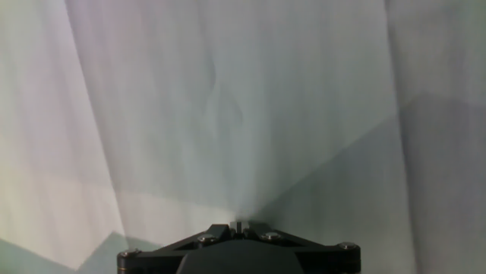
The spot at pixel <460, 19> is 0.0 centimeters above the table.
